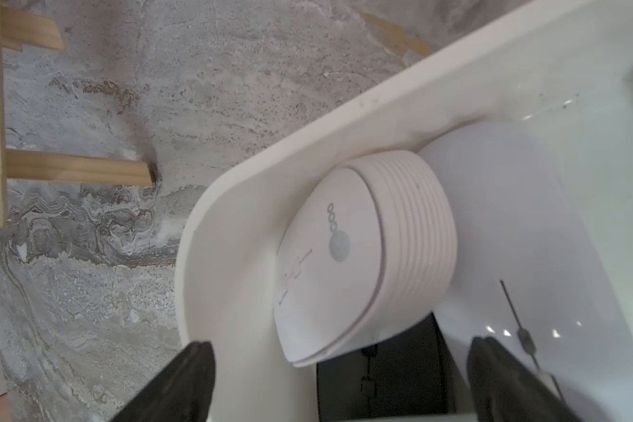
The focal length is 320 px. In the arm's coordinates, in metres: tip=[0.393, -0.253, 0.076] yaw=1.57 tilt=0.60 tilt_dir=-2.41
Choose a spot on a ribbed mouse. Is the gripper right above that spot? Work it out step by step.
Ribbed mouse: at (368, 252)
Spot straight below the gripper: (353, 334)
Offset right in the image: about 0.005 m
Offset up in the image: about 0.026 m
Image right, in the arm's axes = (cos(yaw), sin(yaw)) = (cos(1.57), sin(1.57)) = (0.001, 1.000)
Image up, in the arm's axes = (-sin(yaw), cos(yaw)) = (-1.000, 0.001)
Move = offset right * image right + offset up * image up = 0.005 * (0.001, 1.000) + 0.026 * (-1.000, 0.001) = (-0.026, 0.005) m
Target = tip + move = (0.393, -0.253) + (-0.026, 0.005) = (0.367, -0.248) m
Length of the move = sqrt((-0.026)^2 + 0.005^2) = 0.026 m
Lined up (within 0.02 m)? 0.026 >= 0.02, so no
